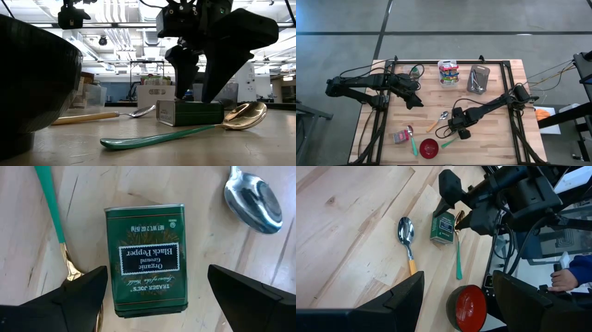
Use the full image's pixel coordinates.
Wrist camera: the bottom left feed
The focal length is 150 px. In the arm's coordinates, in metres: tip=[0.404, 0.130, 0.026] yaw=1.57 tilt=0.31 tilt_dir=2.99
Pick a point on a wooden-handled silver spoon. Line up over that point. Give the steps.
Wooden-handled silver spoon: at (254, 198)
Where the gripper would land: (161, 273)
Error right in the image ≈ 0.081 m
Error up in the image ≈ 0.059 m
Image right, in the arm's axes = (cos(yaw), sin(yaw)) = (cos(1.57), sin(1.57)) = (0.001, 1.000)
Image up, in the arm's axes = (-sin(yaw), cos(yaw)) = (-1.000, 0.001)
Move = error right * image right + error up * image up = 0.081 * (0.001, 1.000) + 0.059 * (-1.000, 0.001) = (-0.059, 0.081) m
Goal = tip + move = (0.404, 0.130) + (-0.059, 0.081) = (0.345, 0.211) m
Length of the move = sqrt((-0.059)^2 + 0.081^2) = 0.100 m
Already lined up (within 0.02 m)? 0.100 >= 0.02, so no
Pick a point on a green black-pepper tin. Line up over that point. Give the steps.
Green black-pepper tin: at (147, 260)
Where the gripper would land: (161, 273)
Error right in the image ≈ -0.010 m
Error up in the image ≈ 0.009 m
Image right, in the arm's axes = (cos(yaw), sin(yaw)) = (cos(1.57), sin(1.57)) = (0.001, 1.000)
Image up, in the arm's axes = (-sin(yaw), cos(yaw)) = (-1.000, 0.001)
Move = error right * image right + error up * image up = -0.010 * (0.001, 1.000) + 0.009 * (-1.000, 0.001) = (-0.009, -0.010) m
Goal = tip + move = (0.404, 0.130) + (-0.009, -0.010) = (0.395, 0.120) m
Length of the move = sqrt((-0.009)^2 + (-0.010)^2) = 0.013 m
Already lined up (within 0.02 m)? 0.013 < 0.02, so yes
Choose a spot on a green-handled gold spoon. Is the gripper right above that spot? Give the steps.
Green-handled gold spoon: at (51, 207)
Where the gripper would land: (161, 273)
Error right in the image ≈ -0.091 m
Error up in the image ≈ 0.052 m
Image right, in the arm's axes = (cos(yaw), sin(yaw)) = (cos(1.57), sin(1.57)) = (0.001, 1.000)
Image up, in the arm's axes = (-sin(yaw), cos(yaw)) = (-1.000, 0.001)
Move = error right * image right + error up * image up = -0.091 * (0.001, 1.000) + 0.052 * (-1.000, 0.001) = (-0.052, -0.091) m
Goal = tip + move = (0.404, 0.130) + (-0.052, -0.091) = (0.352, 0.039) m
Length of the move = sqrt((-0.052)^2 + (-0.091)^2) = 0.105 m
Lined up (within 0.02 m)? 0.105 >= 0.02, so no
